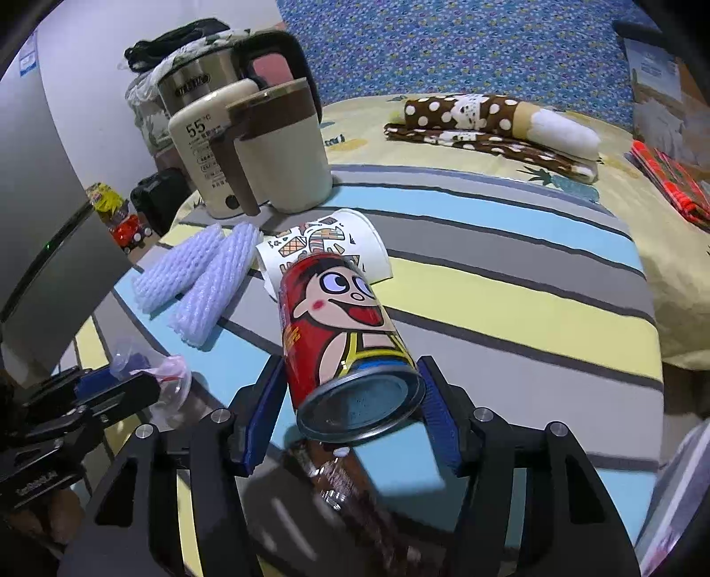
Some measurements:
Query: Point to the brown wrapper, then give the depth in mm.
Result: (351, 497), 102 mm
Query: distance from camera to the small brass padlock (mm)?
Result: This image doesn't seem to have a small brass padlock in it.
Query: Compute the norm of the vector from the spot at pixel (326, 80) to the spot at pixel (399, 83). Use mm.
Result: Around 395 mm.
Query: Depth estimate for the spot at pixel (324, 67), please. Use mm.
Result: Roughly 1053 mm.
